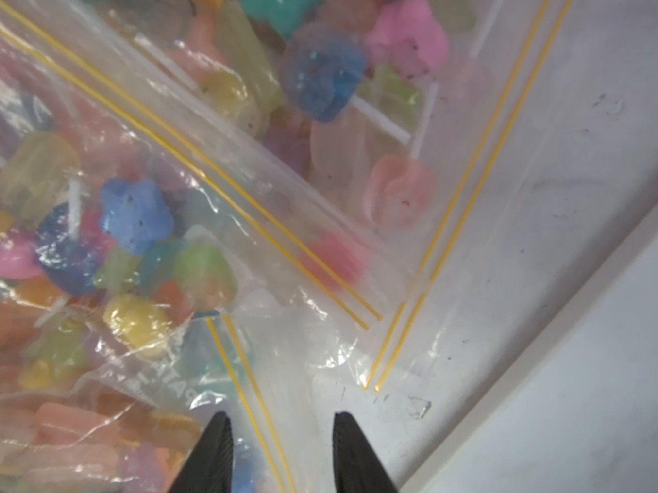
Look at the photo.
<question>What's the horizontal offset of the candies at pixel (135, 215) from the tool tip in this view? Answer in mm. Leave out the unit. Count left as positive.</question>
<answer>47</answer>
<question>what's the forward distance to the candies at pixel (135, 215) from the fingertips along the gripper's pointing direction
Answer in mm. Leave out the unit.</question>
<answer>31</answer>
